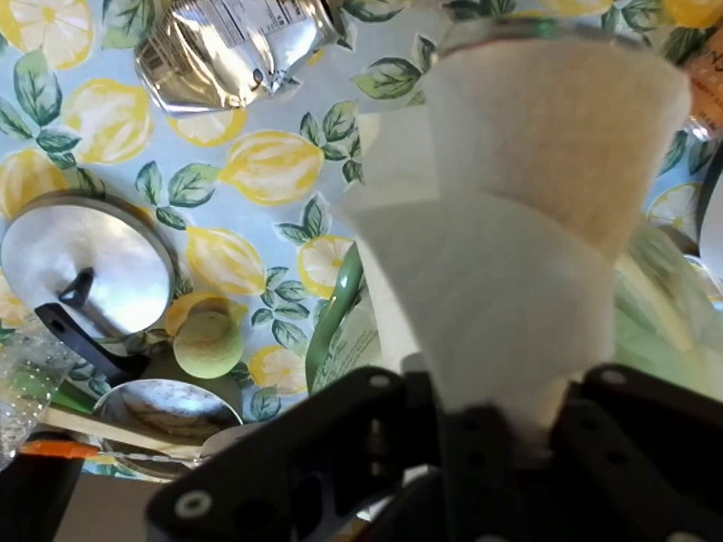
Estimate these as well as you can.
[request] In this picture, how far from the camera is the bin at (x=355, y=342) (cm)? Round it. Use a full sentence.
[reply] The camera is separated from the bin at (x=355, y=342) by 35 centimeters.
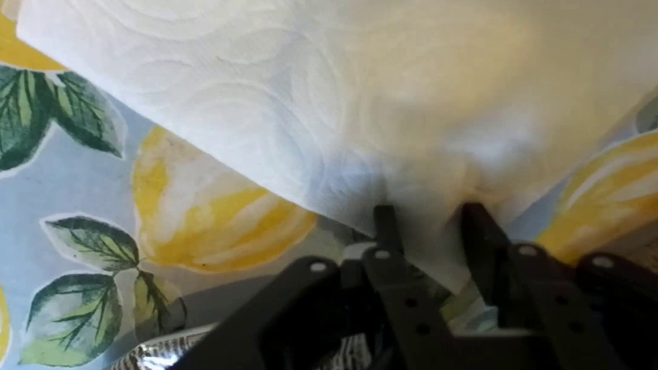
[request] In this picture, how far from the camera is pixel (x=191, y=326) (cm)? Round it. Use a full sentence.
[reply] The camera is separated from pixel (x=191, y=326) by 19 centimeters.
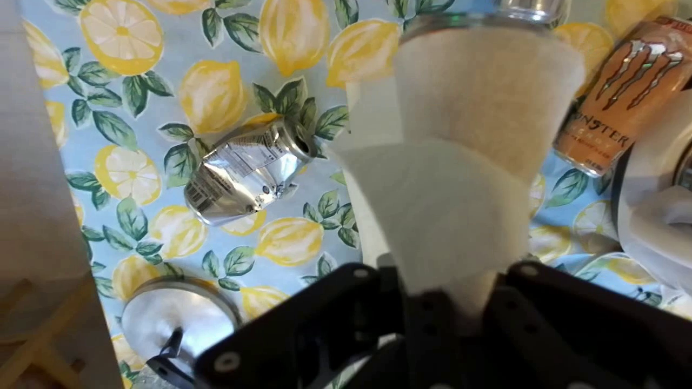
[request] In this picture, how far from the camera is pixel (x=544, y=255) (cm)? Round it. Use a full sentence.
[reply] The camera is separated from pixel (x=544, y=255) by 50 centimeters.
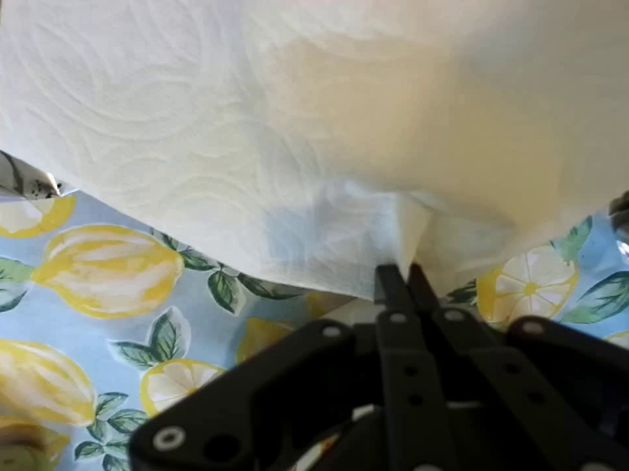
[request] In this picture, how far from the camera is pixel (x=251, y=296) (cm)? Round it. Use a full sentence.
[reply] The camera is separated from pixel (x=251, y=296) by 33 centimeters.
